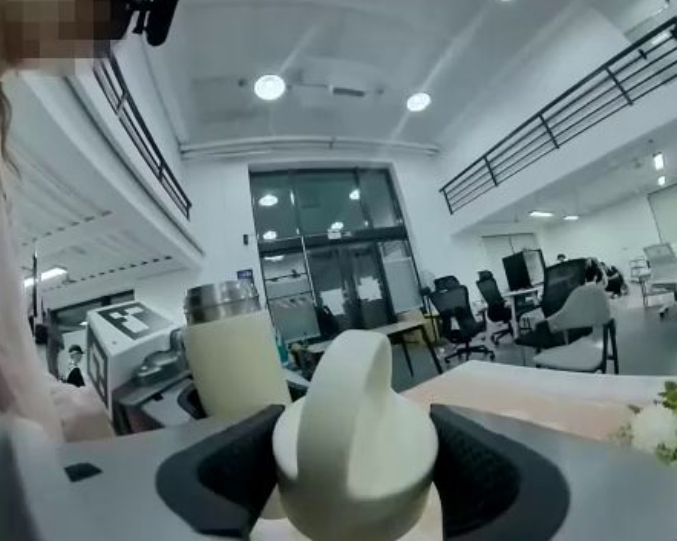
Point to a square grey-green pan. no square grey-green pan visible
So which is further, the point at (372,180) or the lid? the point at (372,180)
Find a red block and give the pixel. not in the image
